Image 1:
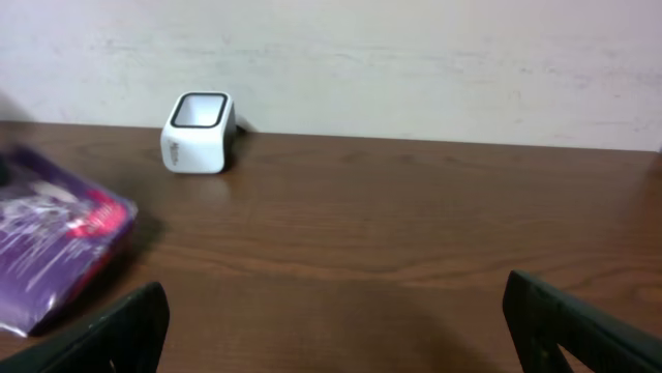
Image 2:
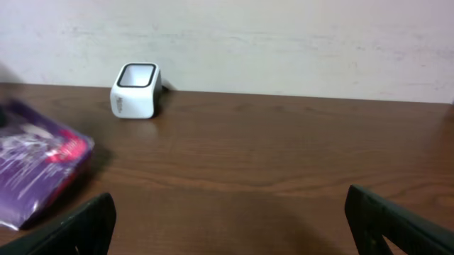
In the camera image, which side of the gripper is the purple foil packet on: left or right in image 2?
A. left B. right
A

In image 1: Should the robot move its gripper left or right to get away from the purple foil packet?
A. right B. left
A

